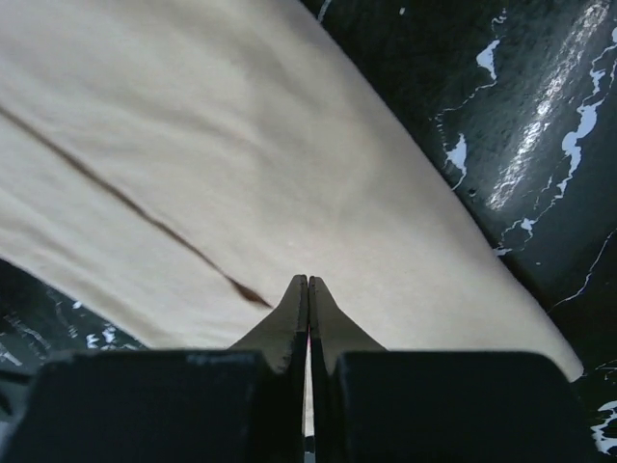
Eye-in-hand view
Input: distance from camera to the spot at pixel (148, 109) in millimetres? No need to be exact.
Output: That's 149 millimeters.
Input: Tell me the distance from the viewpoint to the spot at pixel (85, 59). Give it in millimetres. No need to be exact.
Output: 140 millimeters from the camera.
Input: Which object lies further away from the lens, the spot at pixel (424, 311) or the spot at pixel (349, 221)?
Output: That's the spot at pixel (424, 311).
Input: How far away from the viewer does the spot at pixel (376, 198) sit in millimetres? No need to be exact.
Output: I'd estimate 159 millimeters.
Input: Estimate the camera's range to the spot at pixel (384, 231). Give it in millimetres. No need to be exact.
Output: 169 millimeters from the camera.
